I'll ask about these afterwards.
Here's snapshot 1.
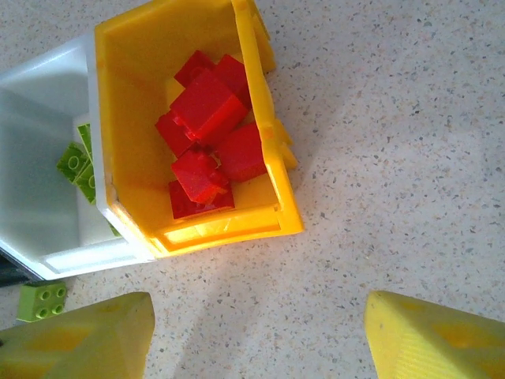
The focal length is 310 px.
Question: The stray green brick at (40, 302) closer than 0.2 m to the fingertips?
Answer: no

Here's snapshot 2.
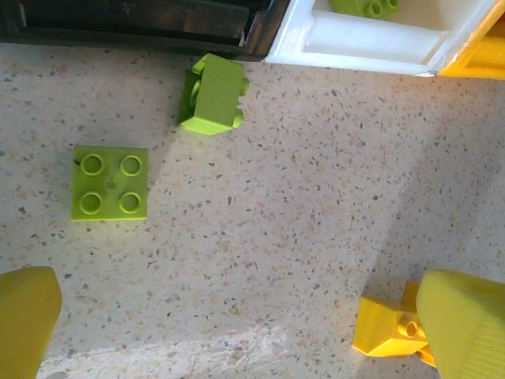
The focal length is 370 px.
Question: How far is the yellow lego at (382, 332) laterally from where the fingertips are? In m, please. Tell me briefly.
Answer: Just about 0.084 m right.

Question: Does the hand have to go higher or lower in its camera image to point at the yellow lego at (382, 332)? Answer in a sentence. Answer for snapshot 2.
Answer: Camera frame says down.

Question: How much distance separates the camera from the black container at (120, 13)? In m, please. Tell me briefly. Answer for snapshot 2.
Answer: Close to 0.143 m.

